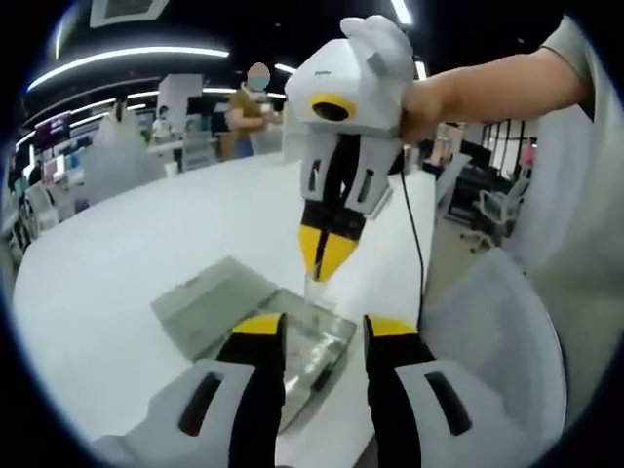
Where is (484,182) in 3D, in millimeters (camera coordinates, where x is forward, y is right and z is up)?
(2206, 2290, 621)

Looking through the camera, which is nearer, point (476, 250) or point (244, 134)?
point (244, 134)

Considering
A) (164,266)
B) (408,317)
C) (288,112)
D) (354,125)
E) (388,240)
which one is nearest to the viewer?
(354,125)

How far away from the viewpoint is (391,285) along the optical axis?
1.186 feet

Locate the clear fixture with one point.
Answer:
[307, 345]

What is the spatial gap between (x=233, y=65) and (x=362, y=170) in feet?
16.43

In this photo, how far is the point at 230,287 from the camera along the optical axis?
0.29 meters

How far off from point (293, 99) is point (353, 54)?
0.158ft

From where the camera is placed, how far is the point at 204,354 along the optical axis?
0.17 m

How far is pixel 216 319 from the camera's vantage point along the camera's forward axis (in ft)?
0.74

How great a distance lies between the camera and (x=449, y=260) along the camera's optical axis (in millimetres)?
1935

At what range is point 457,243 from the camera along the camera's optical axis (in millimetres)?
2294

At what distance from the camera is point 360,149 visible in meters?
0.16

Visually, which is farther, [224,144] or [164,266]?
[224,144]

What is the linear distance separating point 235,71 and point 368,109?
498.2cm

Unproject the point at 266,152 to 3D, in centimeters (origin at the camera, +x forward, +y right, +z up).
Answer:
(148.9, -42.3, 57.3)

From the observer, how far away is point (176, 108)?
2839 millimetres

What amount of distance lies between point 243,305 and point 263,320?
0.604ft
